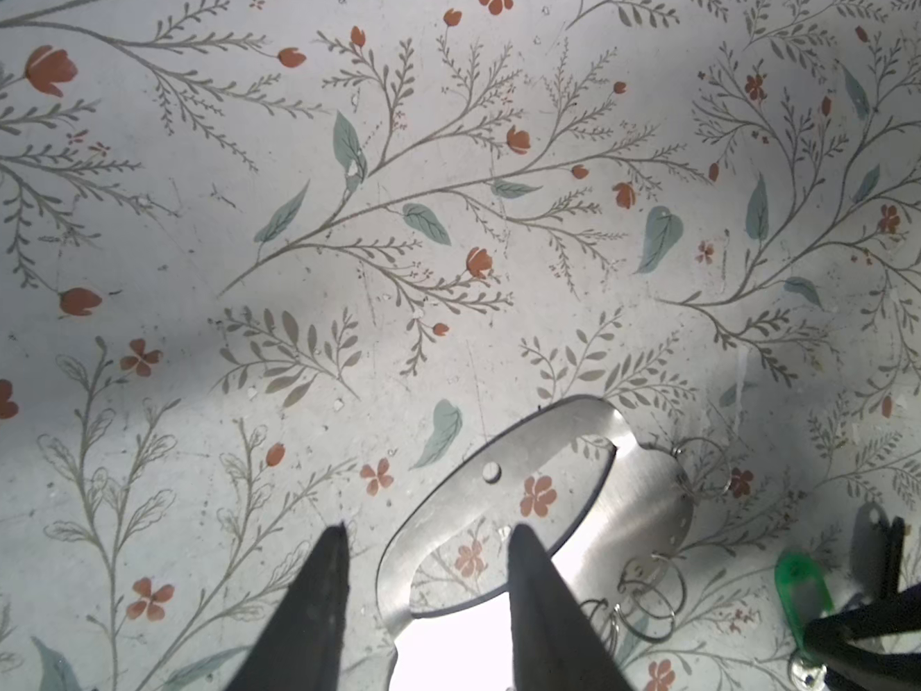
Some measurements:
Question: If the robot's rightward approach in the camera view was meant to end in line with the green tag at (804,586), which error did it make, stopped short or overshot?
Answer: stopped short

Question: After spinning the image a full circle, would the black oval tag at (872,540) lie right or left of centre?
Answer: right

